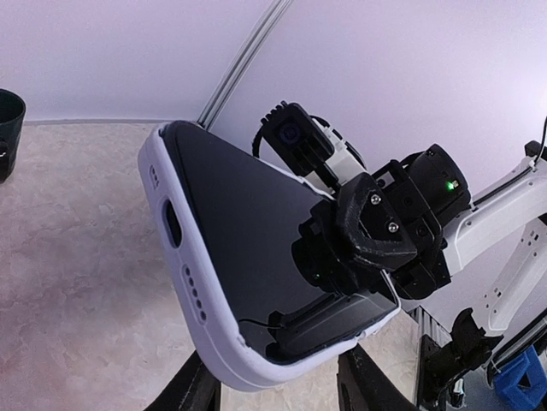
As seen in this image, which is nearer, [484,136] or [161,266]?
[161,266]

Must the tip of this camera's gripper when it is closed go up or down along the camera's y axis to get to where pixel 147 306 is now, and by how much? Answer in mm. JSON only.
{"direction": "down", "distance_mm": 50}

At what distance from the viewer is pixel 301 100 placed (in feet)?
2.244

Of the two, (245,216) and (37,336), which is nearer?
(245,216)

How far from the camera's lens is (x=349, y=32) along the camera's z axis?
597 millimetres

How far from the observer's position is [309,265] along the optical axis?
94 millimetres

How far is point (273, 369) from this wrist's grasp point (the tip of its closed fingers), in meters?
0.050

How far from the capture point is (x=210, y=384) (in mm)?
82

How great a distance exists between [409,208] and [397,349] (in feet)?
1.281

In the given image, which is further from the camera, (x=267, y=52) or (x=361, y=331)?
(x=267, y=52)

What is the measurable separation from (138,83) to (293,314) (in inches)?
23.11

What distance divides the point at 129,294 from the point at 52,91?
355mm

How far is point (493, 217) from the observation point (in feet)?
0.875

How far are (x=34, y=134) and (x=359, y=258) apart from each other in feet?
1.506

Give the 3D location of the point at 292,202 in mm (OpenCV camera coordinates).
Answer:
(7, -1, 115)

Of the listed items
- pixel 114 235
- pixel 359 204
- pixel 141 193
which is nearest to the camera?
pixel 359 204

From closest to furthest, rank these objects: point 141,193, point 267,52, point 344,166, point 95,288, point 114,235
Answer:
1. point 344,166
2. point 95,288
3. point 114,235
4. point 141,193
5. point 267,52

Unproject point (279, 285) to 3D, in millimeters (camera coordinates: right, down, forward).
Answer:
(1, 19, 71)

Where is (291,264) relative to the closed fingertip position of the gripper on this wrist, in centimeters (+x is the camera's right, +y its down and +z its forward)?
(0.4, -3.5, -1.1)

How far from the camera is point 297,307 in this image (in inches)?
2.80

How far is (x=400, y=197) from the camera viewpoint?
0.196m

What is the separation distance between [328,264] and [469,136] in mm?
598

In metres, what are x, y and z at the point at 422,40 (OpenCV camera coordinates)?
(0.320, -0.356, 0.531)

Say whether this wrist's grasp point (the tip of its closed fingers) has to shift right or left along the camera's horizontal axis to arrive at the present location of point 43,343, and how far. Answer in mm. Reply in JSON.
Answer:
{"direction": "left", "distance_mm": 190}

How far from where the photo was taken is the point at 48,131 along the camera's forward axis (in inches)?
14.20

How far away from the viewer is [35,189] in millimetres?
281

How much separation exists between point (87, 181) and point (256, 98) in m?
0.496
